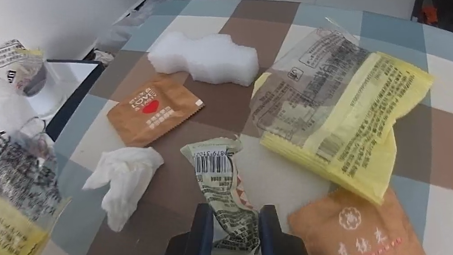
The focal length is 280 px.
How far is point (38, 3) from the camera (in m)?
0.68
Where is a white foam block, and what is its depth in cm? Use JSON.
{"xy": [206, 57], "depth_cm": 20.1}
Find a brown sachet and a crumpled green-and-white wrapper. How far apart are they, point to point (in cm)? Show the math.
Brown sachet: at (154, 118), depth ≈ 19.7 cm
Crumpled green-and-white wrapper: at (226, 185), depth ≈ 12.9 cm
Difference across the image ≈ 6.7 cm
Depth difference = 19.7 - 12.9 = 6.8 cm
Total distance = √(difference across the image² + depth difference²) = √(6.7² + 6.8²) = 9.5 cm
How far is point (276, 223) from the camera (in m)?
0.10
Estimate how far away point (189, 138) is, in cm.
18.8
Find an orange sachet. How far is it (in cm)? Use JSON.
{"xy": [360, 243], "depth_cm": 12.8}
